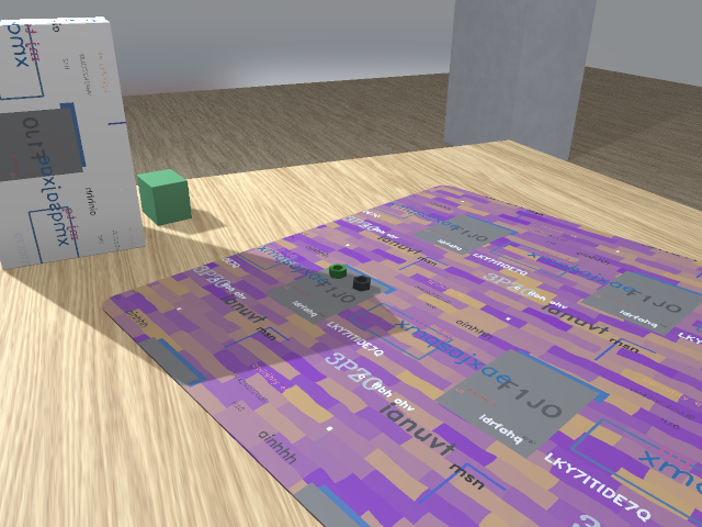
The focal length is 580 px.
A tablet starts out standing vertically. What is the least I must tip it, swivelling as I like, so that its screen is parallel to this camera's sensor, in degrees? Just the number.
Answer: 26
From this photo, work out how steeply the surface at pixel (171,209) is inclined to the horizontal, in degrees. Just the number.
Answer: 90
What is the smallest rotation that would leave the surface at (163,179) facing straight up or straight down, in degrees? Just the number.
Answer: 1
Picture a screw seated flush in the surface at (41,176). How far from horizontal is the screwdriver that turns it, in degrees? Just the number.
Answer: 0
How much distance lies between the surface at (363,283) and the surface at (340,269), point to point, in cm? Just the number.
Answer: 3.5
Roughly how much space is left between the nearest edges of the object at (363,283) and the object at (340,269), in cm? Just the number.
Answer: 1.4
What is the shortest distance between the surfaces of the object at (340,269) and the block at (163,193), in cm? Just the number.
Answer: 18.6
